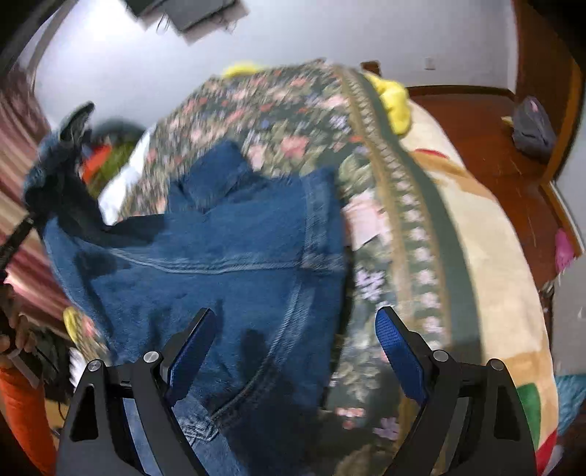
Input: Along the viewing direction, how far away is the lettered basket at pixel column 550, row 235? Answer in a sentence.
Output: I don't see the lettered basket anywhere in the frame.
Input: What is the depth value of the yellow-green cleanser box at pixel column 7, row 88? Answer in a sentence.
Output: No yellow-green cleanser box in view, so I can't say.
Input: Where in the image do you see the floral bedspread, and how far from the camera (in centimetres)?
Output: column 286, row 121, 33.8 centimetres
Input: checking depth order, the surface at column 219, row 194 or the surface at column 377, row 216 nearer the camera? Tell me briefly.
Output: Should be the surface at column 377, row 216.
